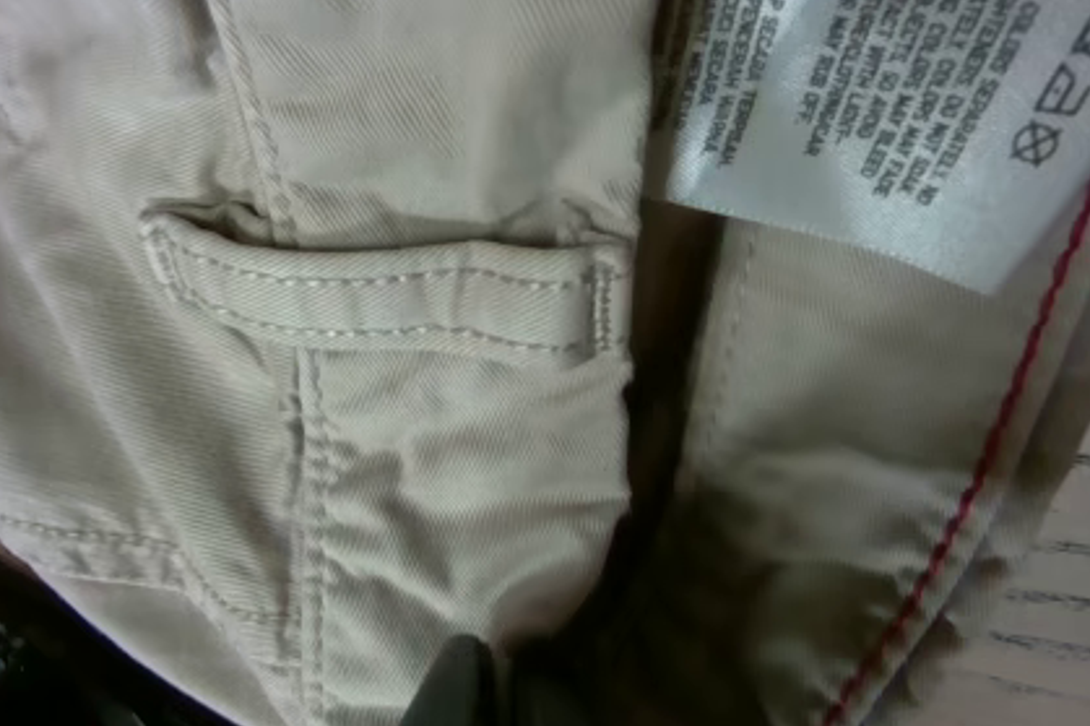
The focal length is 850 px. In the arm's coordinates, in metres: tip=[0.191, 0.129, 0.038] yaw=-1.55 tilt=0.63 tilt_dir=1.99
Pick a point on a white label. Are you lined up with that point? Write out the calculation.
White label: pixel (914, 53)
Where the gripper would land if lowered straight down: (558, 605)
Offset right in the image ≈ 0.018 m
Offset up in the image ≈ 0.063 m
Image right, in the arm's axes = (cos(yaw), sin(yaw)) = (cos(-1.55), sin(-1.55)) = (0.021, -1.000)
Image up, in the arm's axes = (-sin(yaw), cos(yaw)) = (1.000, 0.021)
Move = offset right × image right + offset up × image up = 0.018 × (0.021, -1.000) + 0.063 × (1.000, 0.021) = (0.063, -0.017) m
Target = tip + move = (0.191, 0.129) + (0.063, -0.017) = (0.254, 0.112) m
Distance to move = √(0.063² + (-0.017)²) = 0.065 m
Lined up (within 0.02 m)? 0.065 ≥ 0.02, so no
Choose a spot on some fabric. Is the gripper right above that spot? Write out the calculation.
Fabric: pixel (157, 180)
Where the gripper would land if lowered straight down: (558, 605)
Offset right in the image ≈ -0.077 m
Offset up in the image ≈ 0.031 m
Image right, in the arm's axes = (cos(yaw), sin(yaw)) = (cos(-1.55), sin(-1.55)) = (0.021, -1.000)
Image up, in the arm's axes = (-sin(yaw), cos(yaw)) = (1.000, 0.021)
Move = offset right × image right + offset up × image up = -0.077 × (0.021, -1.000) + 0.031 × (1.000, 0.021) = (0.029, 0.078) m
Target = tip + move = (0.191, 0.129) + (0.029, 0.078) = (0.220, 0.207) m
Distance to move = √(0.029² + 0.078²) = 0.083 m
Lined up (within 0.02 m)? 0.083 ≥ 0.02, so no
